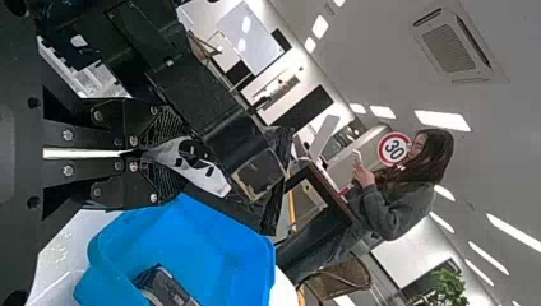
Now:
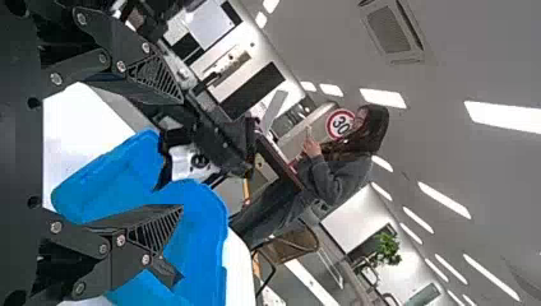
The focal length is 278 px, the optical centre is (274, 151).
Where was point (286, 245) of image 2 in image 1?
[335, 279]
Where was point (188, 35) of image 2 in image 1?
[240, 62]
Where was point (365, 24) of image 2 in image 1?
[421, 45]
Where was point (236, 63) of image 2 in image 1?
[285, 87]
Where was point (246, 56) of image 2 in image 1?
[295, 80]
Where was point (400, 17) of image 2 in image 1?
[461, 34]
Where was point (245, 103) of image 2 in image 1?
[293, 126]
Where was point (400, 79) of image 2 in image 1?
[462, 100]
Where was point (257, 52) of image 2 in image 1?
[305, 76]
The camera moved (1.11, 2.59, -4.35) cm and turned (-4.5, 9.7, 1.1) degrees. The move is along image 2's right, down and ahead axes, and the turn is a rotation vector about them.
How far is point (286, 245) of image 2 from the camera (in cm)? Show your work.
Same point in image 1: (335, 279)
Lens distortion: small
Without the rotation = (335, 279) rotated by (4.5, -9.7, -1.1) degrees = (288, 250)
Shift in y = 250 - 245 = 5 px, too small to triangulate
Estimated depth ≈ 194.4 cm
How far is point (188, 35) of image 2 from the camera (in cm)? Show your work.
Same point in image 1: (240, 62)
Lens distortion: small
Without the rotation = (240, 62) rotated by (4.5, -9.7, -1.1) degrees = (187, 35)
Shift in x = 187 - 188 = -1 px, too small to triangulate
Estimated depth ≈ 593.4 cm
